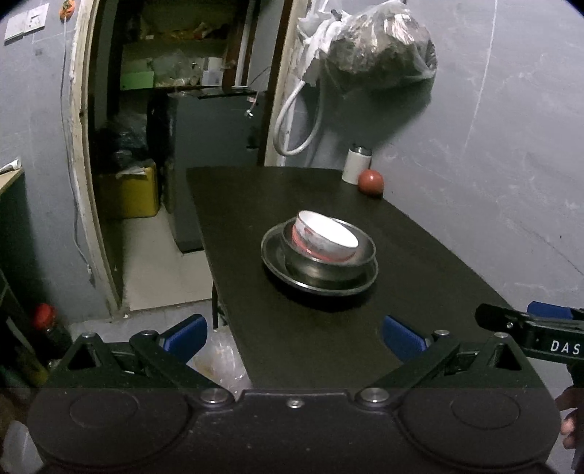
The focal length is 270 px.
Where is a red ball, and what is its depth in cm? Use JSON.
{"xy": [370, 182], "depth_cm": 67.7}
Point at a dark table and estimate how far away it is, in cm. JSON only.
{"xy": [329, 346], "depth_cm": 29.4}
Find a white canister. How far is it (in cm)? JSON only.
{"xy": [356, 166], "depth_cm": 72.6}
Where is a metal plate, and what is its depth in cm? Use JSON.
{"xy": [272, 256], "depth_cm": 36.6}
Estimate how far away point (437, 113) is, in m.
0.512
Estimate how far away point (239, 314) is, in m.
0.309
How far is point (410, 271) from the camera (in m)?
0.445
